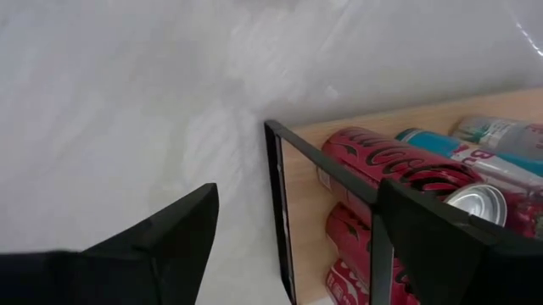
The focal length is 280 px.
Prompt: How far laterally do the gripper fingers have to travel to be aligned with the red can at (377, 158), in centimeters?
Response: Right by 6 cm

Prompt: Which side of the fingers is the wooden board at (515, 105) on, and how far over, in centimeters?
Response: Right by 25 cm

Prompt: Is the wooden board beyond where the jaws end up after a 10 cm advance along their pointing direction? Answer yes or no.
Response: Yes

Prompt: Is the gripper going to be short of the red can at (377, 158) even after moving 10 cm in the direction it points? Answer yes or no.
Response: No

